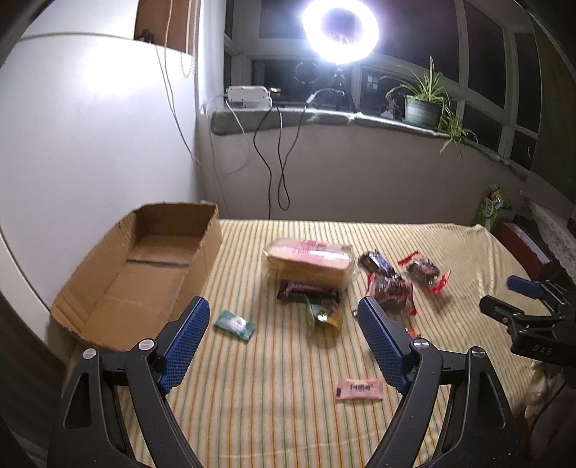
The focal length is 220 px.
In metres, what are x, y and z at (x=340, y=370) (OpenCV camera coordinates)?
(0.057, 0.132, 0.189)

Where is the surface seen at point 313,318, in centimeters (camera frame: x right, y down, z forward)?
(3.2, 8.4, 22.1)

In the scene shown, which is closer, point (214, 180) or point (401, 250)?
point (401, 250)

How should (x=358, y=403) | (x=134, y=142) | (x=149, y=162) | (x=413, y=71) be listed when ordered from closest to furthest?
1. (x=358, y=403)
2. (x=134, y=142)
3. (x=149, y=162)
4. (x=413, y=71)

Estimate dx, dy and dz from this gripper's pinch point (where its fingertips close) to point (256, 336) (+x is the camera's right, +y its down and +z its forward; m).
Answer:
(-0.029, 0.072, 0.093)

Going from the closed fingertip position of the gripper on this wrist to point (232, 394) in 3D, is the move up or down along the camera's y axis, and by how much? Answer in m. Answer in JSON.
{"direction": "down", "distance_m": 0.111}

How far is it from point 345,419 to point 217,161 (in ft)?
2.328

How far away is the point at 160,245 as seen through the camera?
337 millimetres

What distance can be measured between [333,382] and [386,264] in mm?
187

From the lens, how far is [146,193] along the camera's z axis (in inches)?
15.01

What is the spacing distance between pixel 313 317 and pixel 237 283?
0.117 m

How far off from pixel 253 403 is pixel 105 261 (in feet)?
0.924

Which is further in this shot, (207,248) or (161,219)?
(161,219)

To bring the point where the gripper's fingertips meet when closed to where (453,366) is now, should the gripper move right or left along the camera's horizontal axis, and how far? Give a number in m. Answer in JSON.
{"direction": "right", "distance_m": 0.063}

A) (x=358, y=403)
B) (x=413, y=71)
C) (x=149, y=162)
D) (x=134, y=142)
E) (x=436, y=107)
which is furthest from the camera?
(x=413, y=71)

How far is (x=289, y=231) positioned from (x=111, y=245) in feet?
0.998

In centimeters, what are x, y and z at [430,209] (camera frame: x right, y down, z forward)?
(57.9, -11.5, 73.1)

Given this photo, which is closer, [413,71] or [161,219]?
[161,219]

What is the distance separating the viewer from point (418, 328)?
224 millimetres

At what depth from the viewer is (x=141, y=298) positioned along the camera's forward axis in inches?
9.61

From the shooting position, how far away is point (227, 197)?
0.726m

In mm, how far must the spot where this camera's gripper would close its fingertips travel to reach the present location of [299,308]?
137

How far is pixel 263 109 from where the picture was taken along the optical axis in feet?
1.885

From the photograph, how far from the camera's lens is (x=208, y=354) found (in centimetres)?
20.0

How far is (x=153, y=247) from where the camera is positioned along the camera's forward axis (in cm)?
33.0

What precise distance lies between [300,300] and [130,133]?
397 mm

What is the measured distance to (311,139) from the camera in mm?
612
